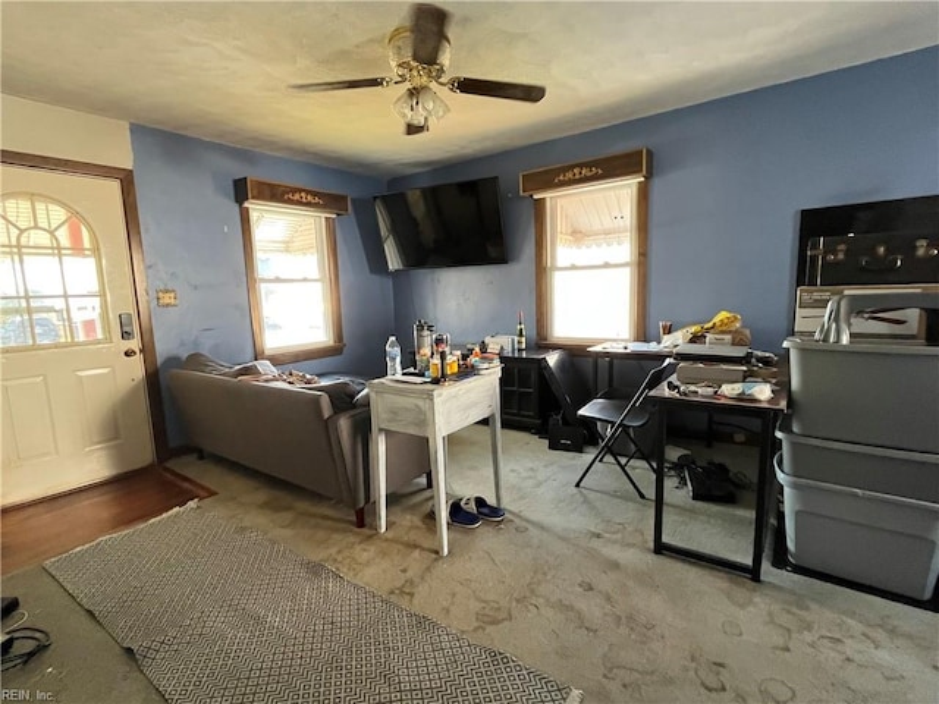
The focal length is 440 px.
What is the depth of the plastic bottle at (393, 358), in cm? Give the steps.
Edges: (392, 334), (394, 376)
Real size ≈ 23.9 cm
Apparent size = √((394 − 392)² + (376 − 334)²) = 42 px
Depth = focal length × real size ÷ apparent size = 440 × 23.9 ÷ 42 = 250.4 cm
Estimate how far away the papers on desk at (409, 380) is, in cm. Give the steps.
Edges: (382, 378), (430, 383)
Real size ≈ 23.3 cm
Apparent size = √((430 − 382)² + (383 − 378)²) = 48 px
Depth = focal length × real size ÷ apparent size = 440 × 23.3 ÷ 48 = 213.6 cm
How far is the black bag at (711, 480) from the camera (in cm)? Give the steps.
Edges: (688, 485), (735, 485)
Real size ≈ 28.1 cm
Apparent size = 735 − 688 = 47 px
Depth = focal length × real size ÷ apparent size = 440 × 28.1 ÷ 47 = 263.1 cm
